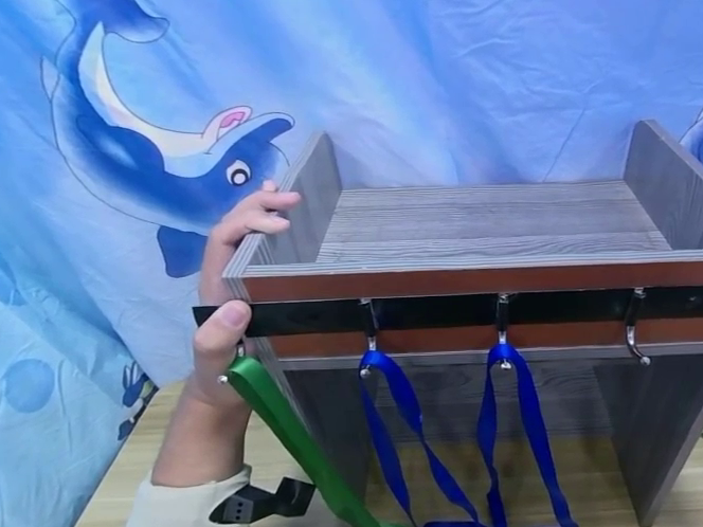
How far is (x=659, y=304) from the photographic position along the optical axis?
26.2cm

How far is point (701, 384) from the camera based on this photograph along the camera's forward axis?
321mm

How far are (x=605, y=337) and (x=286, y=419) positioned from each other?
0.21m

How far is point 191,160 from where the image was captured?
0.52m

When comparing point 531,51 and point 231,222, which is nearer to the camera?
point 231,222

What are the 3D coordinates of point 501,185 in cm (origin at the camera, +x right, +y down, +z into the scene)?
(15.9, -9.4, 50.8)

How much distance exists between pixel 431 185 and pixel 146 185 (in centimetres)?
28.2

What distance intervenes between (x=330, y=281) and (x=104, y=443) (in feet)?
1.75

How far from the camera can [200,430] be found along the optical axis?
35.0cm

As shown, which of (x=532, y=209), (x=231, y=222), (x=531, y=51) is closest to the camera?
(x=231, y=222)

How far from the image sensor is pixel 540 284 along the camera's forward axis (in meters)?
0.26

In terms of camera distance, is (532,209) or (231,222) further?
(532,209)

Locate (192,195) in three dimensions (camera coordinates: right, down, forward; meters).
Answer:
(-0.154, -0.076, 0.542)

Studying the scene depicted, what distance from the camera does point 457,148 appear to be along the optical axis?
505 millimetres

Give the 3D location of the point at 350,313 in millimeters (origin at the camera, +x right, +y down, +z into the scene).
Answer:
(0, 33, 306)

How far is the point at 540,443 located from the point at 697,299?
0.16m

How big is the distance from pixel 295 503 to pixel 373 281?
0.721 ft

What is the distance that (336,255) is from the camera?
43.2cm

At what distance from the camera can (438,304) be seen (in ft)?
0.96

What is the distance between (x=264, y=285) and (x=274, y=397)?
8.5cm

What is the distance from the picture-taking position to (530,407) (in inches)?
11.99

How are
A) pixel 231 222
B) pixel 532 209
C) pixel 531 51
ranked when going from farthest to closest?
pixel 532 209 → pixel 531 51 → pixel 231 222
